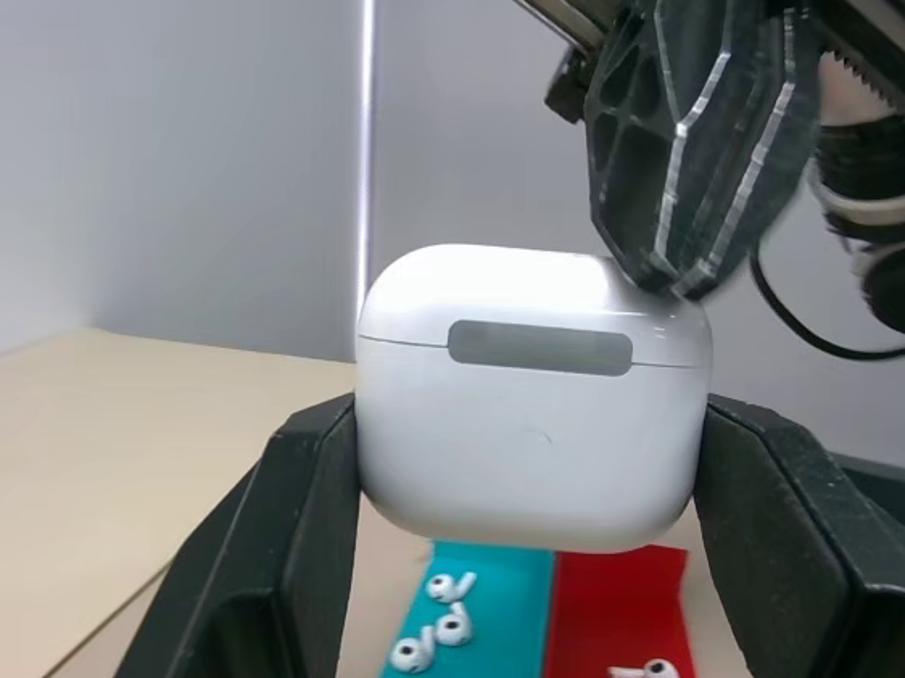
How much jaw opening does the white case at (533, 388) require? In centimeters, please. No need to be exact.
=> 5
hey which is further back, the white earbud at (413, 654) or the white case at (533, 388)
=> white earbud
